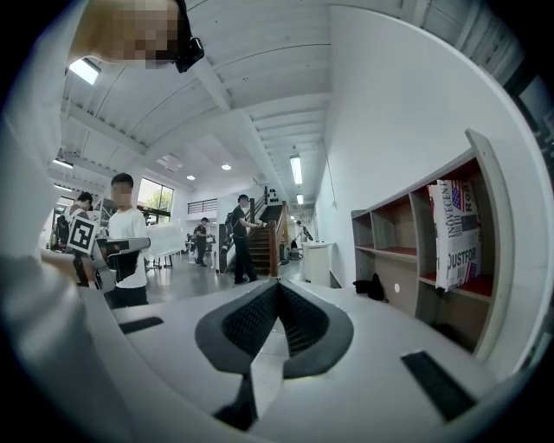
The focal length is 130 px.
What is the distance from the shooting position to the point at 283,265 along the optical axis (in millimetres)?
4059

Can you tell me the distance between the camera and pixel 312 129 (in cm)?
193.9

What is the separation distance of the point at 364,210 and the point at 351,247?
0.68 m

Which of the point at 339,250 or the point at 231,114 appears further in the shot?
the point at 339,250

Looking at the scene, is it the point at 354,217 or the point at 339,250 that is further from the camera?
the point at 339,250

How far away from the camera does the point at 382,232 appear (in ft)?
1.92

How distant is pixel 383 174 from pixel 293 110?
1.65 metres

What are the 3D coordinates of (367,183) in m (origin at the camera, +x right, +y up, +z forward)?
(0.655, 0.244, 0.859)

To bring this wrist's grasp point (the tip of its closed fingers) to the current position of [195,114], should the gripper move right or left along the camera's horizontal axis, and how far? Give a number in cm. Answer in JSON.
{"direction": "left", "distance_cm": 122.2}

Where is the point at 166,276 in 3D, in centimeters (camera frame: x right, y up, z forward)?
(-277.4, -147.4, 245.6)

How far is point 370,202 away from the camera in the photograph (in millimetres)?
842

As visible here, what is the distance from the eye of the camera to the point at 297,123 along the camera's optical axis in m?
1.82

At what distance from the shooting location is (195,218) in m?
4.61

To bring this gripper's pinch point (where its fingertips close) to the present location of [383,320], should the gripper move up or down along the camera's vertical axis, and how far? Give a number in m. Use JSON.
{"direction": "down", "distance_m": 0.446}

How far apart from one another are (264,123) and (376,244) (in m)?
2.15

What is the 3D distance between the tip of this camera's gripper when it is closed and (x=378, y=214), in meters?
0.73

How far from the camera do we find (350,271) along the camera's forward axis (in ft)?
4.60

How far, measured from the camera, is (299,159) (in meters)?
2.22

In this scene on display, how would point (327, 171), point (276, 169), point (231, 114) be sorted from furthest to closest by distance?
point (276, 169) > point (327, 171) > point (231, 114)

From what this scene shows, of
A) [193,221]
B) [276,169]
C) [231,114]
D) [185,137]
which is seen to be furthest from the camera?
[193,221]

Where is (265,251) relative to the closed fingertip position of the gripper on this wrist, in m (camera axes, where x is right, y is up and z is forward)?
(-0.372, -0.866, 3.259)

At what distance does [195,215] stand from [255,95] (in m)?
4.75

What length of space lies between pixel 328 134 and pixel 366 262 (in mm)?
1827

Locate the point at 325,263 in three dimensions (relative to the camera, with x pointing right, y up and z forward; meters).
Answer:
(0.685, -0.712, 1.861)

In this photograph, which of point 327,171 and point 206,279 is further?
point 206,279

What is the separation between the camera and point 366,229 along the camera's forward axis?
2.862 ft

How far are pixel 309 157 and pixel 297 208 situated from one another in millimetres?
2064
